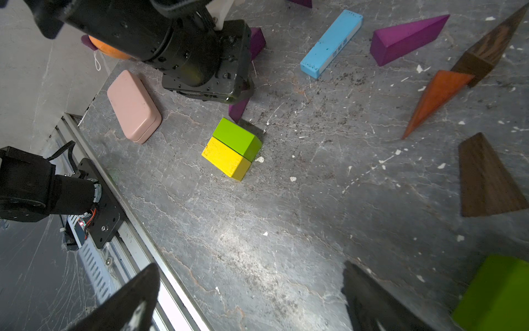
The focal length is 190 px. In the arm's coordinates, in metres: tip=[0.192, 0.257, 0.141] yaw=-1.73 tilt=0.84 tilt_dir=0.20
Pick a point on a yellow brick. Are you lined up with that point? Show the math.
Yellow brick: at (217, 153)
Going straight down, the gripper lands at: (298, 249)
Error right in the image ≈ -0.095 m
Error up in the image ≈ 0.109 m
Image right, in the arm's axes = (cos(yaw), sin(yaw)) = (cos(-1.73), sin(-1.73)) = (-0.159, -0.987)
Image up, in the arm's axes = (-sin(yaw), cos(yaw)) = (0.987, -0.159)
Move = error right × image right + error up × image up = -0.095 × (-0.159, -0.987) + 0.109 × (0.987, -0.159) = (0.123, 0.076) m
New position = tip + move = (0.192, 0.257) + (0.123, 0.076) = (0.315, 0.333) m
Length of the move = √(0.123² + 0.076²) = 0.145 m
Lined up (within 0.02 m)? 0.145 ≥ 0.02, so no
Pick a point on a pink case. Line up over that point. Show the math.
Pink case: at (136, 112)
Going straight down, the gripper lands at: (298, 249)
Error right in the image ≈ -0.272 m
Error up in the image ≈ 0.207 m
Image right, in the arm's axes = (cos(yaw), sin(yaw)) = (cos(-1.73), sin(-1.73)) = (-0.159, -0.987)
Image up, in the arm's axes = (-sin(yaw), cos(yaw)) = (0.987, -0.159)
Move = error right × image right + error up × image up = -0.272 × (-0.159, -0.987) + 0.207 × (0.987, -0.159) = (0.248, 0.236) m
New position = tip + move = (0.192, 0.257) + (0.248, 0.236) = (0.440, 0.493) m
Length of the move = √(0.248² + 0.236²) = 0.342 m
Lined up already (within 0.02 m)? 0.342 ≥ 0.02, so no
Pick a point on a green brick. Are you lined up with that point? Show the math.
Green brick: at (243, 141)
Going straight down, the gripper lands at: (298, 249)
Error right in the image ≈ -0.057 m
Error up in the image ≈ 0.119 m
Image right, in the arm's axes = (cos(yaw), sin(yaw)) = (cos(-1.73), sin(-1.73)) = (-0.159, -0.987)
Image up, in the arm's axes = (-sin(yaw), cos(yaw)) = (0.987, -0.159)
Move = error right × image right + error up × image up = -0.057 × (-0.159, -0.987) + 0.119 × (0.987, -0.159) = (0.127, 0.037) m
New position = tip + move = (0.192, 0.257) + (0.127, 0.037) = (0.319, 0.294) m
Length of the move = √(0.127² + 0.037²) = 0.132 m
Lined up (within 0.02 m)? 0.132 ≥ 0.02, so no
